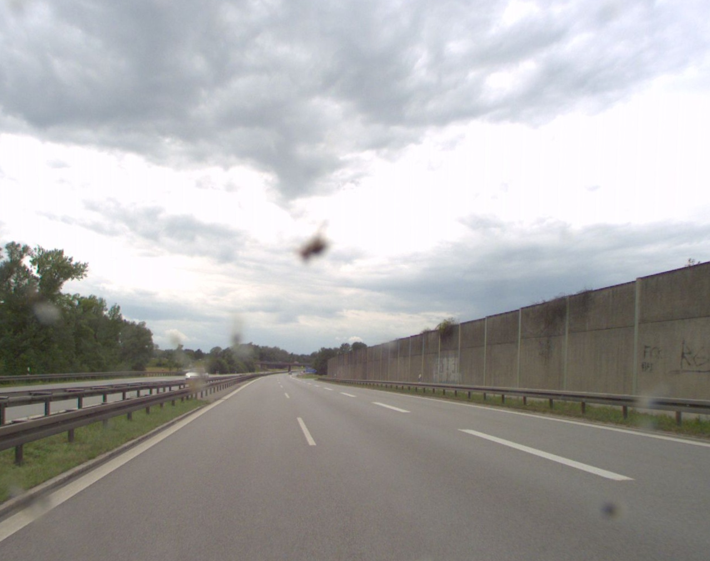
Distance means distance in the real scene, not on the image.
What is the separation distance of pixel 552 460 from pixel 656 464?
1.47 metres

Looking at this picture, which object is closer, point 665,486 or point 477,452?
point 665,486

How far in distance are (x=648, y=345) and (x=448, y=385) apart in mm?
13039

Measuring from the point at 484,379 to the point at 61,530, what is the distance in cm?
2700

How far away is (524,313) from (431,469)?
18817 millimetres

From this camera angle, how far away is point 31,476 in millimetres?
6297

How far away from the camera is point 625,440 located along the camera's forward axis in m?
11.8

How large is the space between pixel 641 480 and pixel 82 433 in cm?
961

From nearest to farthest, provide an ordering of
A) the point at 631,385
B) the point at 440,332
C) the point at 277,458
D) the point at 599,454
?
1. the point at 277,458
2. the point at 599,454
3. the point at 631,385
4. the point at 440,332

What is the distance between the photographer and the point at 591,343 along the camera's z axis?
20453mm

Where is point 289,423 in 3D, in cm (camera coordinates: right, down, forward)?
(-189, 399, 1470)

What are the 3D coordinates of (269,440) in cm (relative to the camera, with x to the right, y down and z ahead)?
(-191, 343, 1125)

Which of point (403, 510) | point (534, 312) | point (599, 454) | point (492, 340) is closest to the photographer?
point (403, 510)

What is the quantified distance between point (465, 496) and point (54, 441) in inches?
283

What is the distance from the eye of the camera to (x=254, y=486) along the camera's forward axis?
6.68 meters

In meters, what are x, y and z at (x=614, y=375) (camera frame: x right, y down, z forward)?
(8.38, 3.20, 18.98)

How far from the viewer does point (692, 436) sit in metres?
12.7

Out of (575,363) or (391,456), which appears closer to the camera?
(391,456)

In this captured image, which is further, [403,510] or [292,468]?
[292,468]

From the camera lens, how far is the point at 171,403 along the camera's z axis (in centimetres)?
1908

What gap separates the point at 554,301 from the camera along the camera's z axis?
23.2m

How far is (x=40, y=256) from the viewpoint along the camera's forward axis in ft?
247

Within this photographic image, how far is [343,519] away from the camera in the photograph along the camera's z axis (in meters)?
5.22
